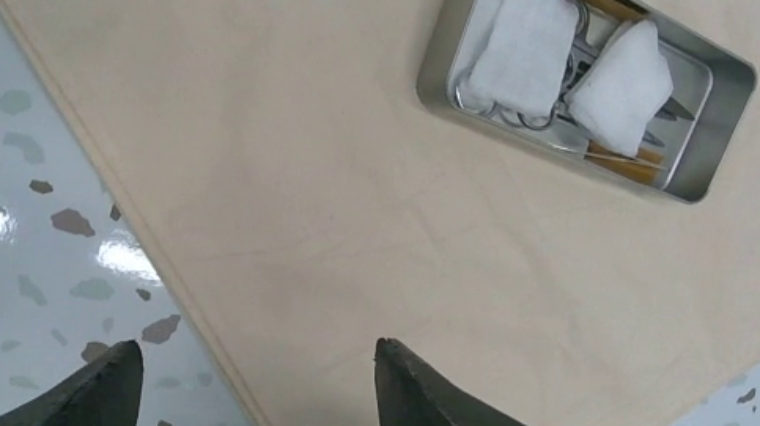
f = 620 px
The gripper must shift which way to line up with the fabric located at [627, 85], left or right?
right
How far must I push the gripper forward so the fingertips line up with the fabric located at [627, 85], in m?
0.219 m
